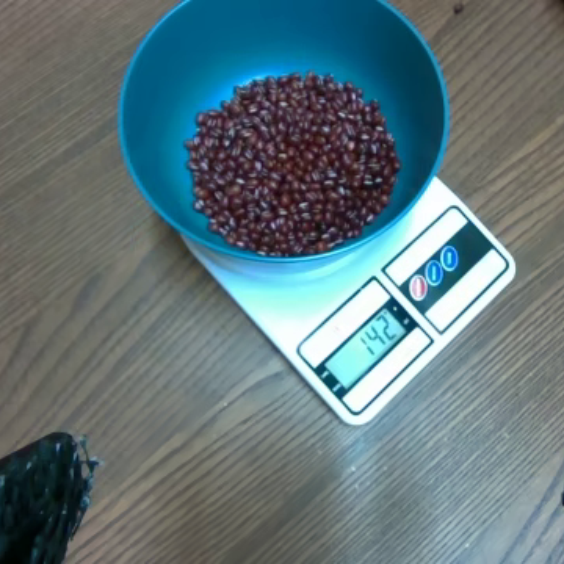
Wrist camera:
fingertip distance (the blue bowl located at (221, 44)): 27.7 cm
the white scale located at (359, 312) left/right of gripper: right
the white scale ahead of fingertips along the gripper's axis: 20.2 cm
